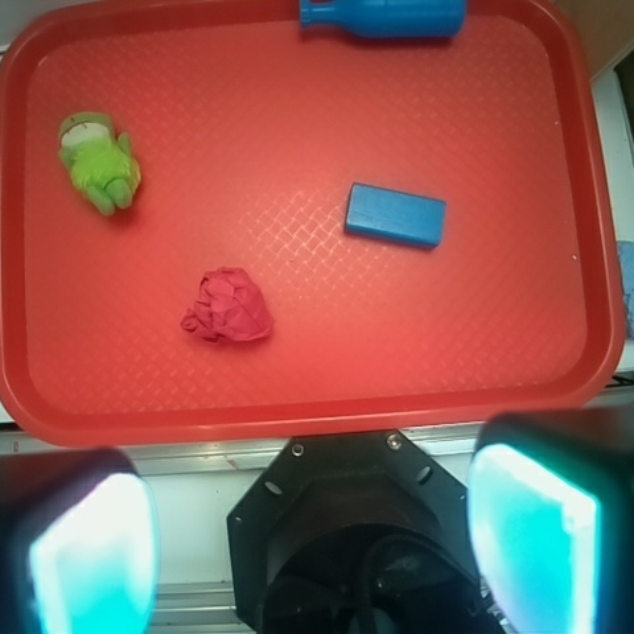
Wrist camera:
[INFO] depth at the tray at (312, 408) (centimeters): 27
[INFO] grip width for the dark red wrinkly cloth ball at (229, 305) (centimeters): 4
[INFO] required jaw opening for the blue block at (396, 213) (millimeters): 31
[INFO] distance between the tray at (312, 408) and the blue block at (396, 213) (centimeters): 13
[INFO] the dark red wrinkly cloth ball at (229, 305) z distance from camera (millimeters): 238
